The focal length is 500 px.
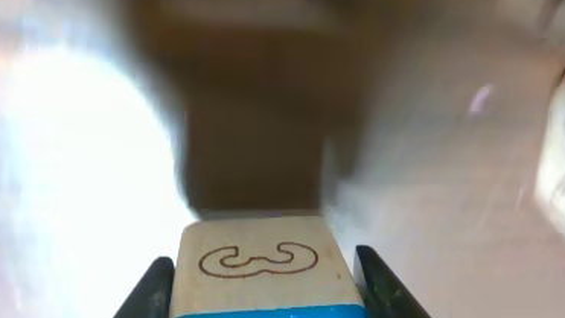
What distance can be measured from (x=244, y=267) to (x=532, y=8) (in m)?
0.07

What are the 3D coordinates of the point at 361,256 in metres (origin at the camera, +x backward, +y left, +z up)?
(-0.090, -0.014, -0.017)

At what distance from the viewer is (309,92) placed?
0.10 m

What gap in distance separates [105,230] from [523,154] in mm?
93

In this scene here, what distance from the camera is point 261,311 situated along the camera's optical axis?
77mm

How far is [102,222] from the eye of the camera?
108 mm

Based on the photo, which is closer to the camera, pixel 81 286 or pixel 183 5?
pixel 183 5

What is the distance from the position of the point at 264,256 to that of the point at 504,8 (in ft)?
0.21

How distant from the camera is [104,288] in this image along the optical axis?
120 mm

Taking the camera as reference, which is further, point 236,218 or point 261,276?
point 236,218

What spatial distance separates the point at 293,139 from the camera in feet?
0.33

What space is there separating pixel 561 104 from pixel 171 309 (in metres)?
0.08

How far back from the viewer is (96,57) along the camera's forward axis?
0.285 feet

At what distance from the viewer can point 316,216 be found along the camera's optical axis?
11.3 cm

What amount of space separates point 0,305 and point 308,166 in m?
0.08

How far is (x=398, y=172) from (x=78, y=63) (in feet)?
0.23

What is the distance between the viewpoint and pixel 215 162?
4.03 inches

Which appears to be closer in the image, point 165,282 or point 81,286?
point 165,282

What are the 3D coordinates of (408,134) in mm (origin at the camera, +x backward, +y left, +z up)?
(-104, -26, 5)

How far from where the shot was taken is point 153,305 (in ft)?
0.25

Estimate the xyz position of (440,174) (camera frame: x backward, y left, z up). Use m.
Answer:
(-0.110, -0.034, -0.003)
